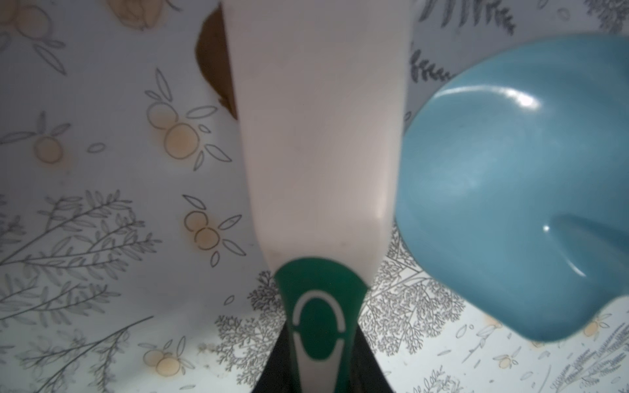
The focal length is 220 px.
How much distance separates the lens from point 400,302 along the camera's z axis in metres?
0.113

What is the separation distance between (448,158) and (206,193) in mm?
97

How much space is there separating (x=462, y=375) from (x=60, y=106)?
0.224 m

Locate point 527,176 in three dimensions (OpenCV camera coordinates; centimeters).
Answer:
(8.6, -0.7, 9.1)

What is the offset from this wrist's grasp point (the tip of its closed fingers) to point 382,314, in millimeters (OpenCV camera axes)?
(33, 7, 18)

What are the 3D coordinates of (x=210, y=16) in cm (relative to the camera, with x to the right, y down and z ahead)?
(-3.6, -5.7, 7.4)

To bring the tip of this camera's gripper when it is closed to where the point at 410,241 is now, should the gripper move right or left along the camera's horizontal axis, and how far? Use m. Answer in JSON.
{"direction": "right", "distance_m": 0.044}

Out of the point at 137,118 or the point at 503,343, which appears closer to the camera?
the point at 137,118

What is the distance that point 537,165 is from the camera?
0.089 m

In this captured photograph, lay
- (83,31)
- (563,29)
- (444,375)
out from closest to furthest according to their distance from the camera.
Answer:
(83,31) < (563,29) < (444,375)

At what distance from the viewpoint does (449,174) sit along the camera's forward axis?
91mm

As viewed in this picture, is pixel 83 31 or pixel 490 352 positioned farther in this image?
pixel 490 352

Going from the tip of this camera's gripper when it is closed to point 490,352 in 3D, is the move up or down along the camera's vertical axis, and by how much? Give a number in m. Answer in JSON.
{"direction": "down", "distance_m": 0.038}

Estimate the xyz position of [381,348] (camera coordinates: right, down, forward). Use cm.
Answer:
(3.4, 7.7, 11.8)

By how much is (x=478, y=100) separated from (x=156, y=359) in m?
0.172

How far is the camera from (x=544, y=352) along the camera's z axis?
140 mm

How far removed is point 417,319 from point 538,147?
3.62 inches

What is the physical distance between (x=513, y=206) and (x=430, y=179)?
0.040 m

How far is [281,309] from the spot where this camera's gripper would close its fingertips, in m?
0.019

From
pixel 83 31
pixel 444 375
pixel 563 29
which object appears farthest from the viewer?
pixel 444 375

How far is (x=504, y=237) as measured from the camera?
0.343ft

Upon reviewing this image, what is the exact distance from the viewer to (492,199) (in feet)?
0.313

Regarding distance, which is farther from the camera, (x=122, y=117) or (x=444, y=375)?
(x=444, y=375)

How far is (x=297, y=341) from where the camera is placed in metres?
0.061

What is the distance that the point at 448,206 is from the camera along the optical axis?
9.8 cm

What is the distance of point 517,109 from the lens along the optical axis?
0.290 ft

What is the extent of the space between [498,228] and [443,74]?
70 millimetres
